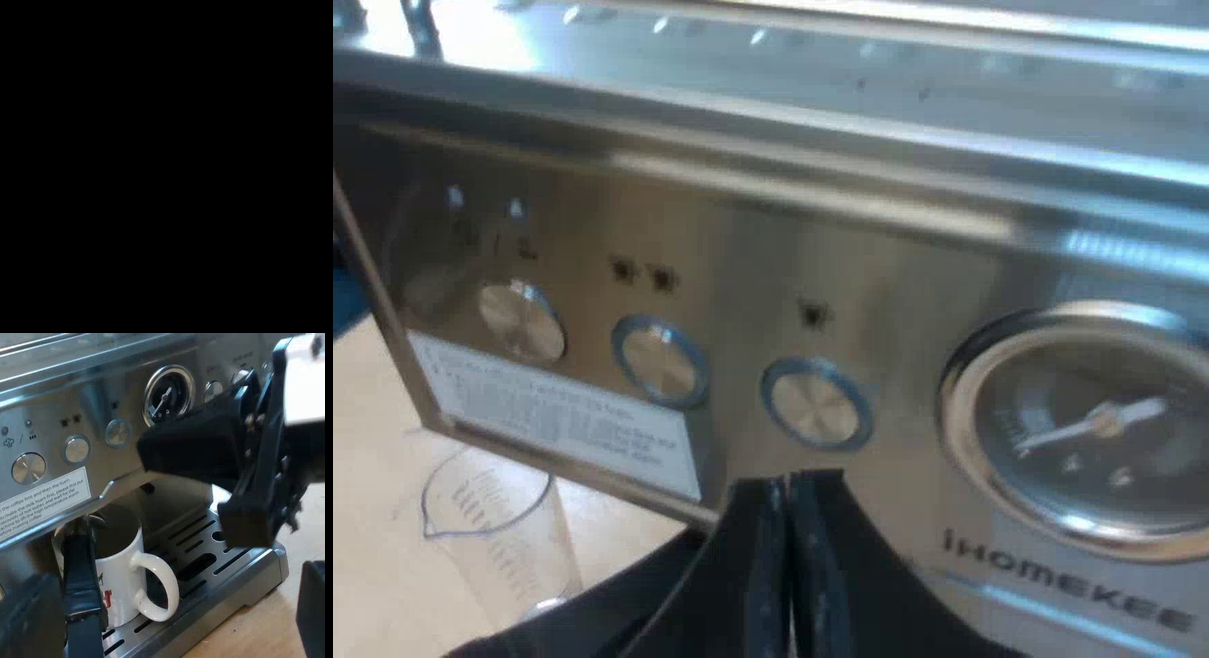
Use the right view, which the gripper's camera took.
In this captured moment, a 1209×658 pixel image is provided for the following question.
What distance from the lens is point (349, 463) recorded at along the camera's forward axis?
506mm

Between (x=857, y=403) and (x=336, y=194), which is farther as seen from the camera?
(x=336, y=194)

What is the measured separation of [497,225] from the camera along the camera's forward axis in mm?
147

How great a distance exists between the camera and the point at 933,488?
5.46 inches

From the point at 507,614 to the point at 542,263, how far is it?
0.268 meters

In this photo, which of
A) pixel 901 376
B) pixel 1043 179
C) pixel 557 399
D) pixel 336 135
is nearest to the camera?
pixel 1043 179

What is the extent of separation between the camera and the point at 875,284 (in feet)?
0.390

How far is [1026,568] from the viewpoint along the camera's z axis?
14.0 centimetres

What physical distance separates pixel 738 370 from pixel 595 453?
51 millimetres

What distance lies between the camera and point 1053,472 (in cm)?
12.7

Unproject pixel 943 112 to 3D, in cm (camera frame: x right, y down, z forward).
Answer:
(2.1, -3.0, 10.8)

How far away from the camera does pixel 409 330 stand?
180 millimetres

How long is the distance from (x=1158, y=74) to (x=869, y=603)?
3.10 inches

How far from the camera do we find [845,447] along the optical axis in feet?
0.466

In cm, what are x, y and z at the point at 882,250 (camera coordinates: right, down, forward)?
(1.4, -1.3, 11.5)

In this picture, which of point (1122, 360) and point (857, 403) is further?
point (857, 403)

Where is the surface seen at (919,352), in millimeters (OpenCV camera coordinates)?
(20, 1, 123)

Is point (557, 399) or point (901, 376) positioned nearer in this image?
point (901, 376)

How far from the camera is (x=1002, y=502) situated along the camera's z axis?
0.134 m

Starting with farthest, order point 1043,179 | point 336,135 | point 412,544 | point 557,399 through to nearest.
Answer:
point 412,544 > point 557,399 > point 336,135 > point 1043,179

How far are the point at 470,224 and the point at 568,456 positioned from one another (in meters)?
0.057

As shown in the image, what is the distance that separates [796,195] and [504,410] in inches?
3.85

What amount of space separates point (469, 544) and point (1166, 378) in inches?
11.14
